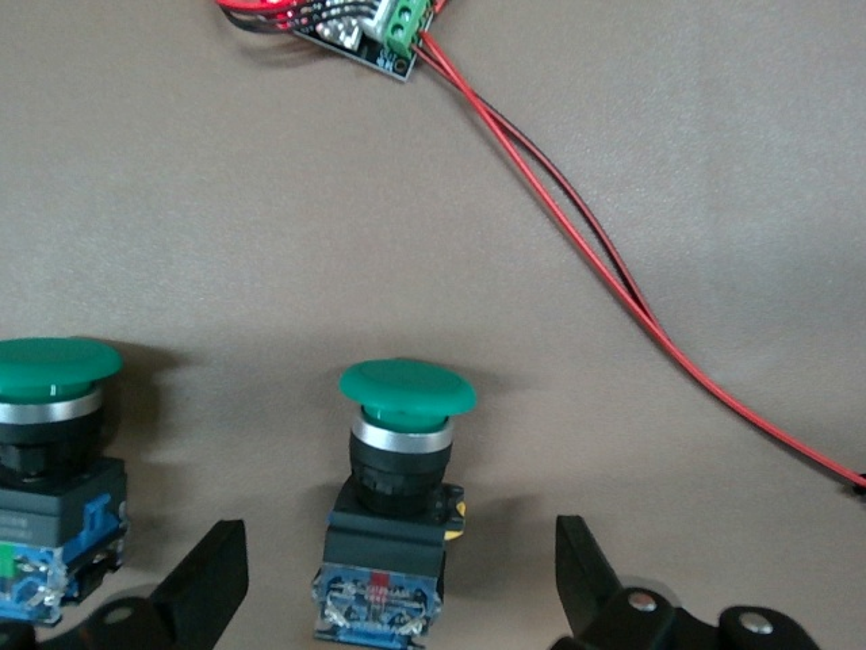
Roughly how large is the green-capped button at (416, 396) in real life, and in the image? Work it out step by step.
Real size: about 3.5 cm
Edge pixels: (347, 396), (475, 396)
Size in pixels = 475 - 347 = 128 px
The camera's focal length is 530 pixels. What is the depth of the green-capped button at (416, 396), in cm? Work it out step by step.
Depth = focal length * real size / size in pixels = 530 * 3.5 / 128 = 14.5 cm
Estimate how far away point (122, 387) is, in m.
0.171
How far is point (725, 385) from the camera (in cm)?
16.4
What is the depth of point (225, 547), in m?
0.136
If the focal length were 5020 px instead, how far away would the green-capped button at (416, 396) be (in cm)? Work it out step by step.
Depth = focal length * real size / size in pixels = 5020 * 3.5 / 128 = 137.3 cm
